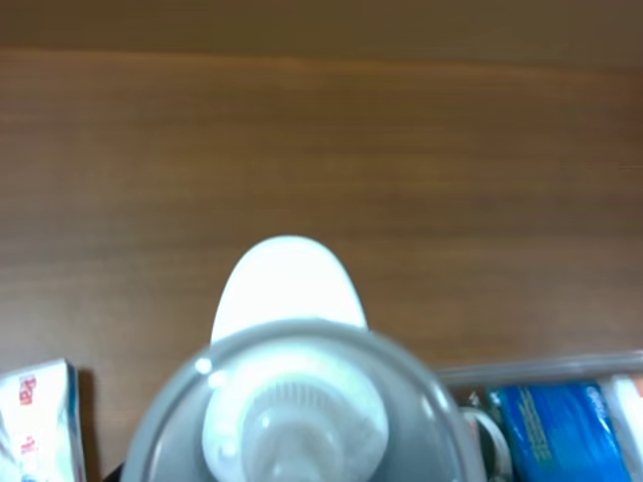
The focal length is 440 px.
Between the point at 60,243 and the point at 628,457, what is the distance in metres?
0.463

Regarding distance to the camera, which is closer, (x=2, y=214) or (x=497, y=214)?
(x=2, y=214)

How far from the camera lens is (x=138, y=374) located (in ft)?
1.064

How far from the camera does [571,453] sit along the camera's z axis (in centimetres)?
31.1

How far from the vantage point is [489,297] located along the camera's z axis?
39.7cm

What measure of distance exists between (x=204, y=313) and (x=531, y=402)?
25.9 centimetres

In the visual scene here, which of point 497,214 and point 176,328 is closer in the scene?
point 176,328

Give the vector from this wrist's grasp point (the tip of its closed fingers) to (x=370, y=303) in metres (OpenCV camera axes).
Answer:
(0.048, 0.020, 0.282)

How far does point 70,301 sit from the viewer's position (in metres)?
0.340

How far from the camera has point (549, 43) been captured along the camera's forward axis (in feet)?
1.668

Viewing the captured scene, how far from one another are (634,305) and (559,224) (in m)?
0.098

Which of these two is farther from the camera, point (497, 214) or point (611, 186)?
point (611, 186)

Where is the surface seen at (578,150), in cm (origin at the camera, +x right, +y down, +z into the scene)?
(28.3, -10.0, 49.2)

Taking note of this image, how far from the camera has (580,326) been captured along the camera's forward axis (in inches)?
15.67

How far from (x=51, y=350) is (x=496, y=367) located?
0.357 m

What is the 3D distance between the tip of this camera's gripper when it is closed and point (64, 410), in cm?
26.1

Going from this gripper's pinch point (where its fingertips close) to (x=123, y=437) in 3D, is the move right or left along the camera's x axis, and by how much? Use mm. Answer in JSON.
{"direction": "left", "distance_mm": 136}

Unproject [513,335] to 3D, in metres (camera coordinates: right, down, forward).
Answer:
(0.166, 0.082, 0.384)

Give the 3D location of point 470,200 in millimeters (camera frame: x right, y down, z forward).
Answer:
(149, -41, 442)

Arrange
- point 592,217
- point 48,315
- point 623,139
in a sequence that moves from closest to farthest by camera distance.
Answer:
point 48,315 < point 592,217 < point 623,139

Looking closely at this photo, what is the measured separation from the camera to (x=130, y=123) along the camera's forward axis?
424 mm

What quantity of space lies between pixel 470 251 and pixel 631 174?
226 mm

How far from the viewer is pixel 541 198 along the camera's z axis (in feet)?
1.494

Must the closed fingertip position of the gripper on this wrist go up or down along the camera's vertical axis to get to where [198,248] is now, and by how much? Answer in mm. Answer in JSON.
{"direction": "up", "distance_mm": 27}

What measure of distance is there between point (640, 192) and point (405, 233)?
27.5 cm

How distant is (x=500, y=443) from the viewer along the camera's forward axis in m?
0.317

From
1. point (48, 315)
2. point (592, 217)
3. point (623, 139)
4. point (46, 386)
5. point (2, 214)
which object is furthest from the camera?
point (623, 139)
